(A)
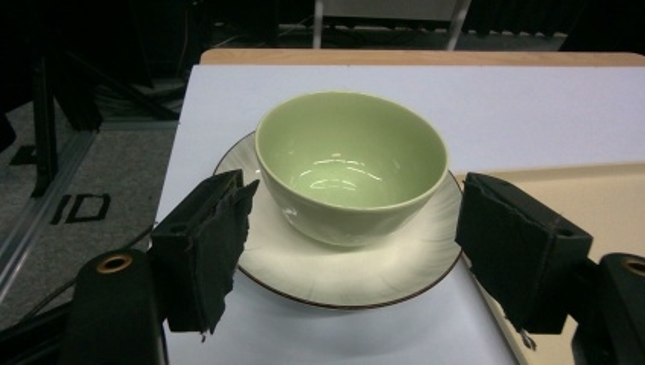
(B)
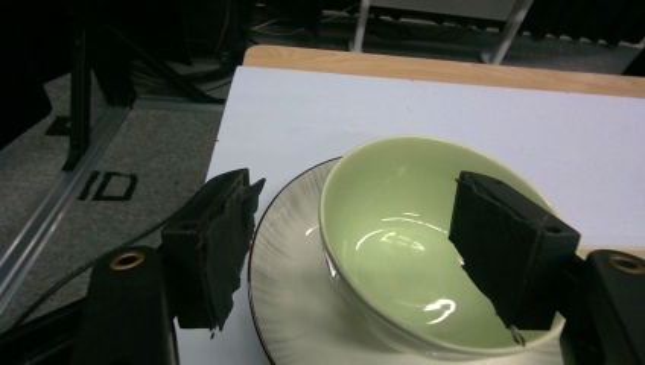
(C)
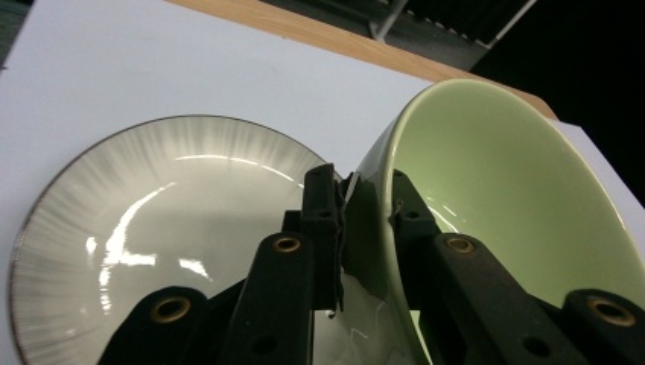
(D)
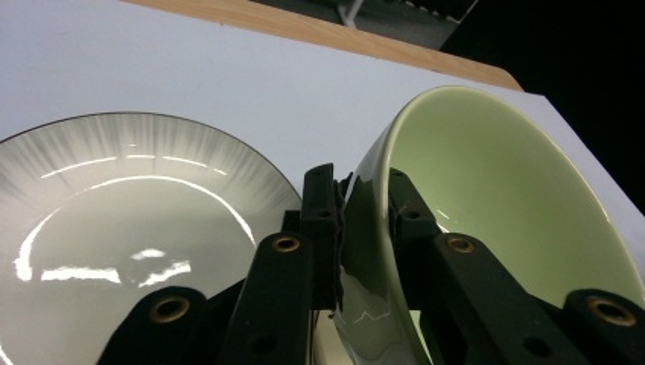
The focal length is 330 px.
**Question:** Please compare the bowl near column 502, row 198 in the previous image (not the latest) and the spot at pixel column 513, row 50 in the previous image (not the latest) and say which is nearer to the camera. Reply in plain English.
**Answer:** The bowl near column 502, row 198 in the previous image (not the latest) is nearer the lens.

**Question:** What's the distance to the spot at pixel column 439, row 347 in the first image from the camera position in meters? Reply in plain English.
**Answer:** Around 0.194 m.

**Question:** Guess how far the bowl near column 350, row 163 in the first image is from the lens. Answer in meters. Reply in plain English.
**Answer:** It's 0.279 m away.

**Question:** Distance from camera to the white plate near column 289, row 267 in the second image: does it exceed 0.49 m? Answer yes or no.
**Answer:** no

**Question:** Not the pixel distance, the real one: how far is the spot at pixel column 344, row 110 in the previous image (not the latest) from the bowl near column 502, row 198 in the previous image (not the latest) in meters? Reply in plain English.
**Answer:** roughly 0.185 m

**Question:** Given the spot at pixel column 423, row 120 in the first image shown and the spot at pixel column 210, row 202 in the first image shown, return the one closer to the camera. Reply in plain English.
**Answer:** That's the spot at pixel column 210, row 202 in the first image shown.

